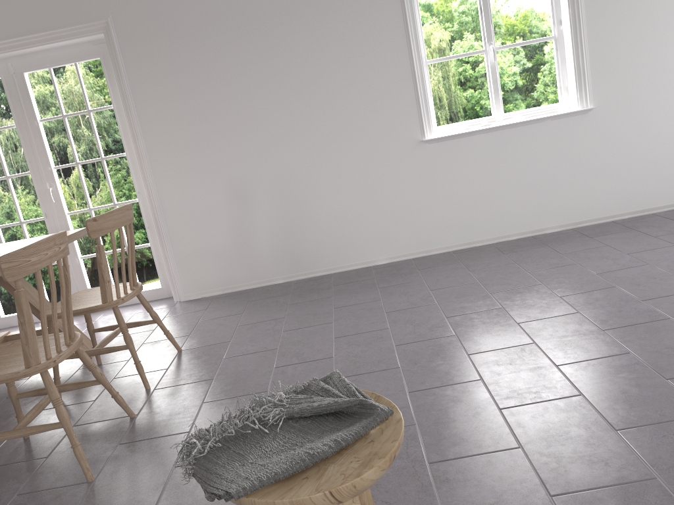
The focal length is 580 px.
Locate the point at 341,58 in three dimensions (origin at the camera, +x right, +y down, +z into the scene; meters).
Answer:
(0.03, -1.37, 4.11)

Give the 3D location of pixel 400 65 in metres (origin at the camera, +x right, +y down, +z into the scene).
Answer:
(0.45, -1.32, 4.12)

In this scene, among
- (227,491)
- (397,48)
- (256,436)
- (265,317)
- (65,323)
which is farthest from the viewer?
(397,48)

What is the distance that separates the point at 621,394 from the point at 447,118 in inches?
110

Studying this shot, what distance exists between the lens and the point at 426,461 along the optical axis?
1.90 m

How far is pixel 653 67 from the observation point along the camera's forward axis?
4145 millimetres

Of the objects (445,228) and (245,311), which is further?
(445,228)

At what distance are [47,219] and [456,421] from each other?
372cm

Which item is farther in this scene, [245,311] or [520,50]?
[520,50]

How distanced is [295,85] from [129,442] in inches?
106

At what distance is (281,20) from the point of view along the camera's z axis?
4048 mm

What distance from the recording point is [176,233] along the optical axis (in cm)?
438

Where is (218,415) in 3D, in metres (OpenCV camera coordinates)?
(-0.51, 0.70, 2.50)

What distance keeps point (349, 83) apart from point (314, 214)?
38.5 inches

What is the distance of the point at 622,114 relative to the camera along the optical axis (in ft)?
13.8

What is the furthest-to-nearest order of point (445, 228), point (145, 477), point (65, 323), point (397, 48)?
point (445, 228)
point (397, 48)
point (65, 323)
point (145, 477)

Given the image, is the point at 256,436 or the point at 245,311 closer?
the point at 256,436

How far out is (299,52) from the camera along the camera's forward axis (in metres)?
4.10

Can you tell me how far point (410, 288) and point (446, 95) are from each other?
62.8 inches

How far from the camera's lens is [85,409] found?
2.83 metres

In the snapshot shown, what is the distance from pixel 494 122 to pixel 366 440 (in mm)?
3629

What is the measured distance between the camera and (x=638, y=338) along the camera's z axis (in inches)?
96.8

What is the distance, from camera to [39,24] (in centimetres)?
404
